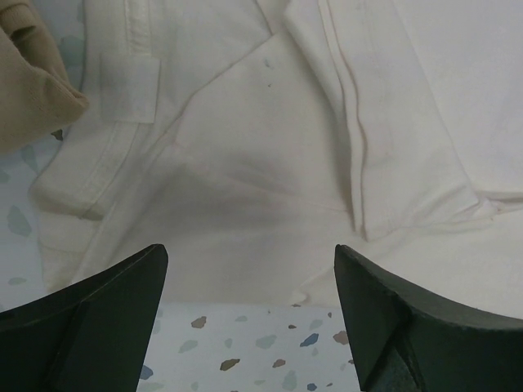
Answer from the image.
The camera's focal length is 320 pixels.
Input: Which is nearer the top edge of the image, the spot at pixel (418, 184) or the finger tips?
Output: the spot at pixel (418, 184)
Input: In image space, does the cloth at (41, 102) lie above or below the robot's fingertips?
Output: above
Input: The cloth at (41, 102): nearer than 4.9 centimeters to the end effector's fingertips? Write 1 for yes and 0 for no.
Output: 0
